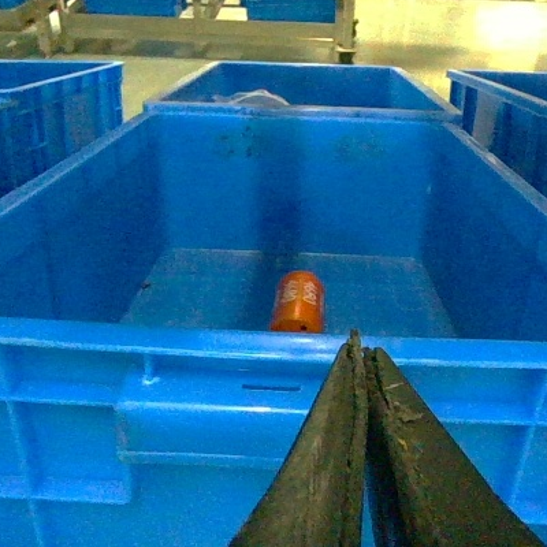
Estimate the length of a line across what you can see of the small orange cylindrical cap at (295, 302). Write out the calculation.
Physical size ≈ 4.0 cm
Endpoints: (275, 302), (323, 302)
Size in pixels = 323 − 275 = 48 px
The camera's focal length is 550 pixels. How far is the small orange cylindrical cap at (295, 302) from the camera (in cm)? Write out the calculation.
Distance = focal length × physical size / size in pixels = 550 × 4.0 / 48 = 45.8 cm
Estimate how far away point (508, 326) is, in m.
0.35
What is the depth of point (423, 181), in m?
0.59
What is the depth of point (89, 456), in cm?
20.6
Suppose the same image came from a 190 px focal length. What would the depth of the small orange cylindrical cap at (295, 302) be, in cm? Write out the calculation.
Distance = focal length × physical size / size in pixels = 190 × 4.0 / 48 = 15.8 cm
